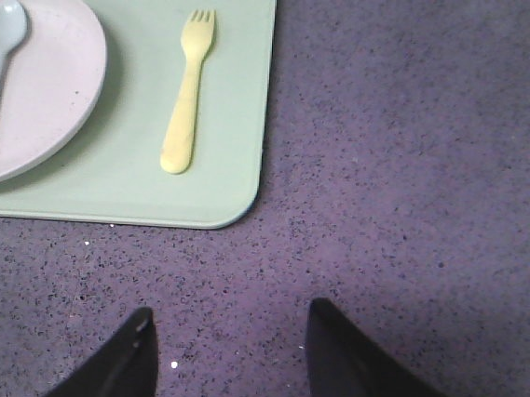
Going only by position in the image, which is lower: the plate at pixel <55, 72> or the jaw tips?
The jaw tips
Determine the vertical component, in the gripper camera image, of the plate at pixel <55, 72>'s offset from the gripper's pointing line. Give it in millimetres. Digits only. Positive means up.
46
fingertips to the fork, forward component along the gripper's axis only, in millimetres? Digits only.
309
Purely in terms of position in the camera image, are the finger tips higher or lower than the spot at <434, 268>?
Lower
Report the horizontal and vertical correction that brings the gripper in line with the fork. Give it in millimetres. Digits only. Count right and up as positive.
-31, 77
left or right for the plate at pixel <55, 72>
left
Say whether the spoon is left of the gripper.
Yep
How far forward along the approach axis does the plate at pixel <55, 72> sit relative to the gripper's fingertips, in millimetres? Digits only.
298
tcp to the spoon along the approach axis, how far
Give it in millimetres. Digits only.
325
